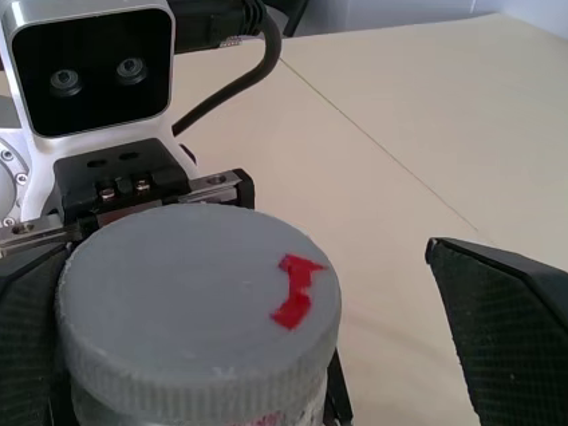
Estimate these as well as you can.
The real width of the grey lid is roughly 0.043 metres.
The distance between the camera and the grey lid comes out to 0.081 metres.
